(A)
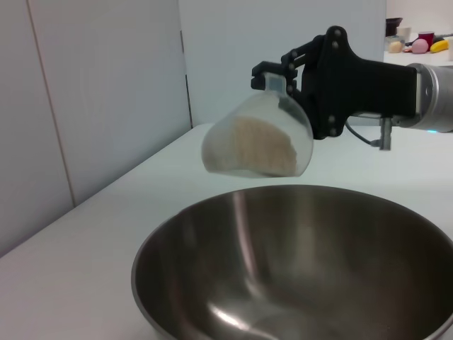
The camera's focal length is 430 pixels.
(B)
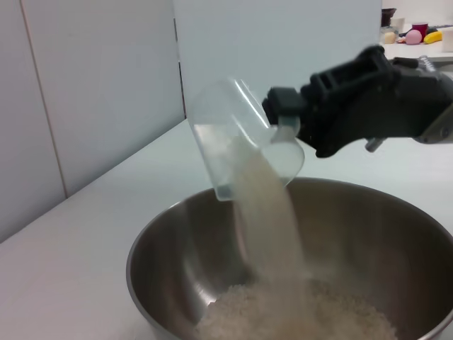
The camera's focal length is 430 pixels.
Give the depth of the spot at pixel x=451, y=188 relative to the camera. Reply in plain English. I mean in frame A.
The depth is 55.7 cm.
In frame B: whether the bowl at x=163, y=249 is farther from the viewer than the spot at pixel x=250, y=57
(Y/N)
N
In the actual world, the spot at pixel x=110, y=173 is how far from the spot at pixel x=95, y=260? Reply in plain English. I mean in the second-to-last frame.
Straight line: 25.1 cm.
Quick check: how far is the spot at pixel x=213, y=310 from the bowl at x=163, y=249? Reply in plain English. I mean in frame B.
I get 7.0 cm.
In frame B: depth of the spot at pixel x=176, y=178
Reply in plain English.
It's roughly 63.7 cm from the lens.
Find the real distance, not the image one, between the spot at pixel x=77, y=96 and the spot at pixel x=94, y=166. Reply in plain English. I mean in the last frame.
Approximately 11.3 cm.
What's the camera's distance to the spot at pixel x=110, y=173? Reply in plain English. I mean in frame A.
About 70.8 cm from the camera.
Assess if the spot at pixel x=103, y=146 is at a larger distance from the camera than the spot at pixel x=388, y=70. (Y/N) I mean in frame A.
Y
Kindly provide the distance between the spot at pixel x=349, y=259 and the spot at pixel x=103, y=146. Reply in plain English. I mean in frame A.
Close to 44.2 cm.
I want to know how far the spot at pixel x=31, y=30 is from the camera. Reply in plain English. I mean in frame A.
The camera is 54.1 cm from the spot at pixel x=31, y=30.
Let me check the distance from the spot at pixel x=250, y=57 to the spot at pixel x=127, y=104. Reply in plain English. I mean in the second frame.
Roughly 27.1 cm.
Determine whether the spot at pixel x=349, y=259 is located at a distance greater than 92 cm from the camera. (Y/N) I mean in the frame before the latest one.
N
